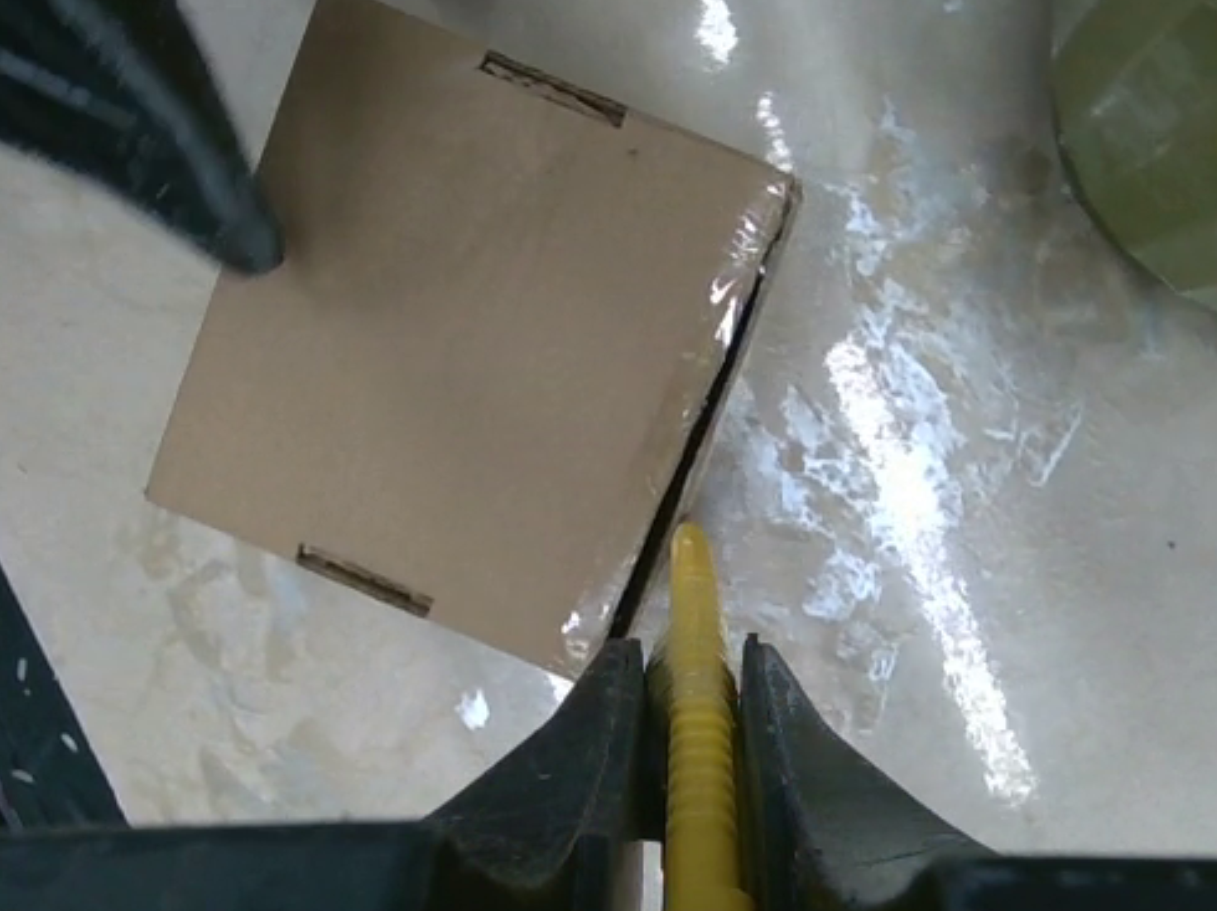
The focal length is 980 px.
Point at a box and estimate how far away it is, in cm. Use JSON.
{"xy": [453, 413], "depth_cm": 19.7}
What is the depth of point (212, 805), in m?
0.276
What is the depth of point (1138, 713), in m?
0.260
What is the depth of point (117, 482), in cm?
26.6
